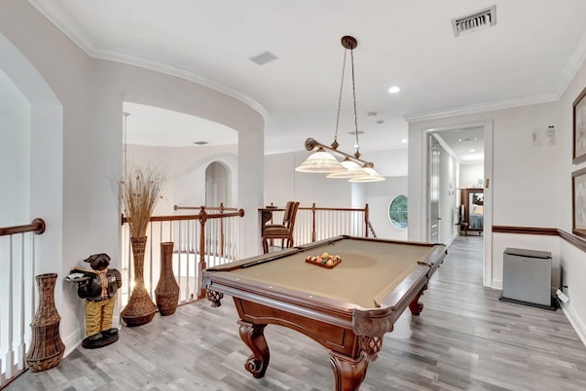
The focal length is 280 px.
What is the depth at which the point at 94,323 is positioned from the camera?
8.06 ft

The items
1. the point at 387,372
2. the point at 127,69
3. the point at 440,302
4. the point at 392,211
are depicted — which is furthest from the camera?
the point at 392,211

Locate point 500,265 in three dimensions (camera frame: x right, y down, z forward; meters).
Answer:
(2.94, 0.98, 3.87)

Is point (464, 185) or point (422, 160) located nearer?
point (422, 160)

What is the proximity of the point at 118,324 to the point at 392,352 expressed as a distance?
8.39 ft

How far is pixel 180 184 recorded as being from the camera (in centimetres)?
868

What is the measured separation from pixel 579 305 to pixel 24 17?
5.20 m

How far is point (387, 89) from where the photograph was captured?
3.57 metres

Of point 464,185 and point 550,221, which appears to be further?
point 464,185

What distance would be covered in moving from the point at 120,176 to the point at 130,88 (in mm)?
886

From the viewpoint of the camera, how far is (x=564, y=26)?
2.22m

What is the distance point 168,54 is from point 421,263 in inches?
119

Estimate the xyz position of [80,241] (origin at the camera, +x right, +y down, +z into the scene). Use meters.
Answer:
(-1.88, 0.41, 2.52)

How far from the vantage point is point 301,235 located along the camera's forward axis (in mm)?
8026

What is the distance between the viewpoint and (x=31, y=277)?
2.32 meters

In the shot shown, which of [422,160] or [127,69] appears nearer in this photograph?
[127,69]

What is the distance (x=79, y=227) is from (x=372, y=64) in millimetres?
3180

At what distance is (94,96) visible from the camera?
2676 mm

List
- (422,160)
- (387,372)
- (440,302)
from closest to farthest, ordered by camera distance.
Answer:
1. (387,372)
2. (440,302)
3. (422,160)

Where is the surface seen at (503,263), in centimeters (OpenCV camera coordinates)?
(274, 88, 356)

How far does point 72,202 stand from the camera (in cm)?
243

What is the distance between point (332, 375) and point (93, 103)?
312cm

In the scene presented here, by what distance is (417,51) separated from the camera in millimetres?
2632
